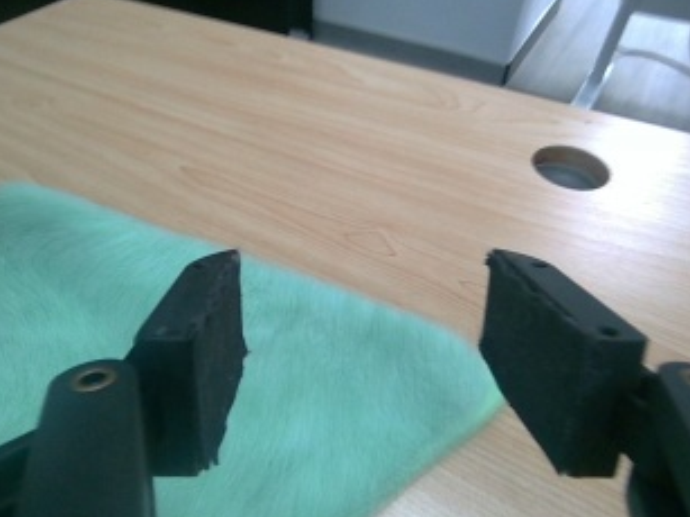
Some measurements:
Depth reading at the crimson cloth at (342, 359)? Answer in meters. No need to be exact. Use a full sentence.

This photo doesn't show any crimson cloth.

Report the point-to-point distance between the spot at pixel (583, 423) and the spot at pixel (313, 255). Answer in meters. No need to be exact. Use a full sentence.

Going straight from the spot at pixel (583, 423) to the spot at pixel (313, 255) covers 0.21 meters.

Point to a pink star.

I can't answer that: there isn't a pink star in the photo.

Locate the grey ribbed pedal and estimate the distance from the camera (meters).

I can't answer that: there isn't a grey ribbed pedal in the photo.

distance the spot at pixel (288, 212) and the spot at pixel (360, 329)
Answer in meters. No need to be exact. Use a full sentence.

Going straight from the spot at pixel (288, 212) to the spot at pixel (360, 329) covers 0.09 meters.

